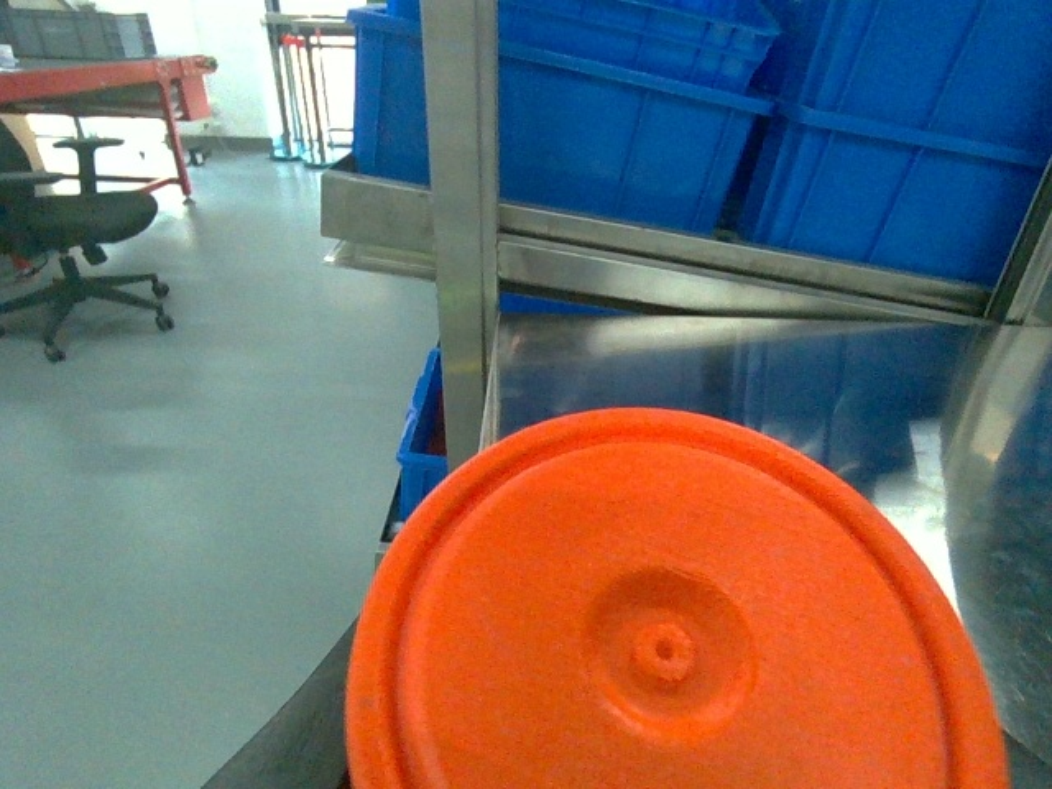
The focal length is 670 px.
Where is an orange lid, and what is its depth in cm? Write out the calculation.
Pixel: (641, 599)
Opposite edges: (369, 599), (944, 599)
Apparent size = 944 - 369 = 575 px
Actual size ~ 5.9 cm
Distance from the camera = focal length * actual size / apparent size = 670 * 5.9 / 575 = 6.9 cm
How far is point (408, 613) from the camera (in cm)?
6.9
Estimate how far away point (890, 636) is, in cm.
6.6
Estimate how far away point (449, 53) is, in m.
0.584
